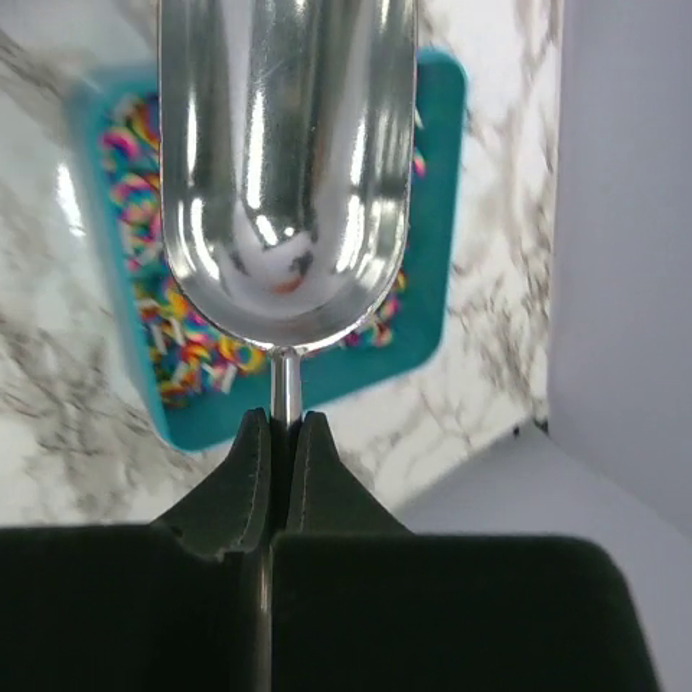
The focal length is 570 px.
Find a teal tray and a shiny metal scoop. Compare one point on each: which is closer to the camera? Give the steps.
Teal tray: at (335, 374), depth: about 35.9 cm
Shiny metal scoop: at (287, 94), depth: about 11.0 cm
Depths: 11.0 < 35.9
Closer to the camera: shiny metal scoop
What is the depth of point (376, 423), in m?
0.461
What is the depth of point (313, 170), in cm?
11.6
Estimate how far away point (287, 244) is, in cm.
12.2
